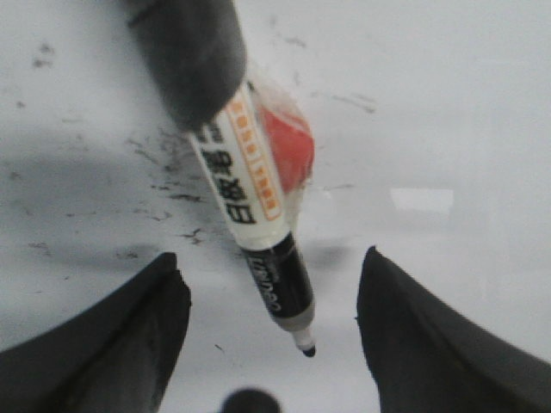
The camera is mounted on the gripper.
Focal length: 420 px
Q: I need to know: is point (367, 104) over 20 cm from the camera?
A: Nope
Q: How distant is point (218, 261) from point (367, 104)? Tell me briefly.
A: Around 7 cm, point to point.
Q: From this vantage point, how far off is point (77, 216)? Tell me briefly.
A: 13 cm, roughly.
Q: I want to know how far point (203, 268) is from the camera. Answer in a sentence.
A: It's 15 cm away.
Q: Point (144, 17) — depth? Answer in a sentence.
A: I'd say 7 cm.
